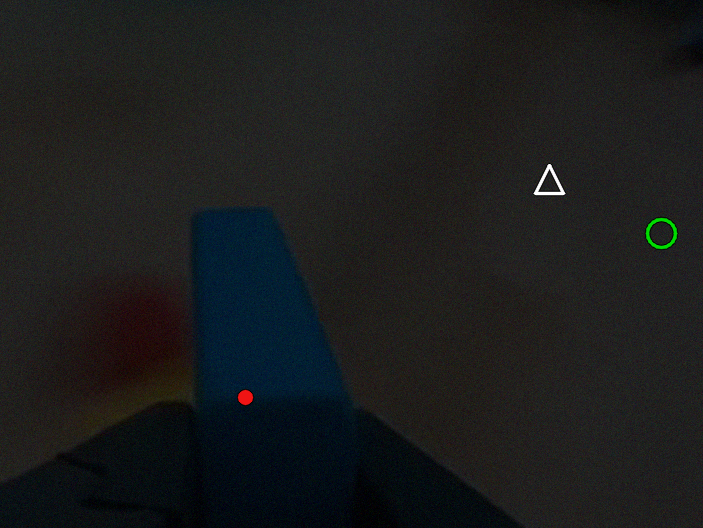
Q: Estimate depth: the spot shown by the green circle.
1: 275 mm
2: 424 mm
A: 2
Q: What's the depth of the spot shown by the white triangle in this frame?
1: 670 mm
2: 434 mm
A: 2
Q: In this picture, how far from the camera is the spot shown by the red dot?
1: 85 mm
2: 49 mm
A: 1
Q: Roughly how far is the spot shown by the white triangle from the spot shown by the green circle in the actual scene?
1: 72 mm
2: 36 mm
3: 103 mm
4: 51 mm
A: 4
